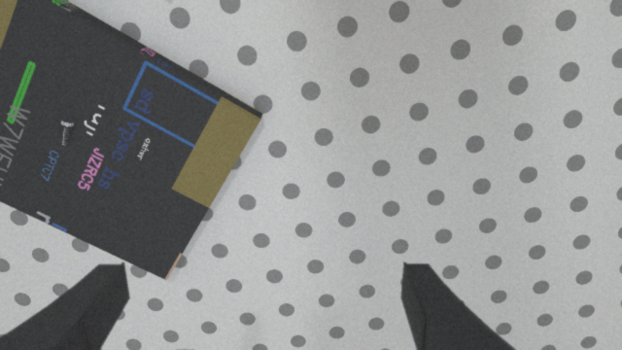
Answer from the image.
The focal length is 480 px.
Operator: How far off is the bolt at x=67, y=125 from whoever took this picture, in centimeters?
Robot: 29.0 centimeters
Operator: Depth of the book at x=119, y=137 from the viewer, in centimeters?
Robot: 30.0 centimeters
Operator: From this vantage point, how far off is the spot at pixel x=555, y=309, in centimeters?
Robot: 36.9 centimeters
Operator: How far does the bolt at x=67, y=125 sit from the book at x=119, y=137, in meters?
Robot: 0.029 meters
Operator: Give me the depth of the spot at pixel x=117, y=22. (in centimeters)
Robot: 28.7 centimeters
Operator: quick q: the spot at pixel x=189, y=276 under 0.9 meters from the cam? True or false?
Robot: true
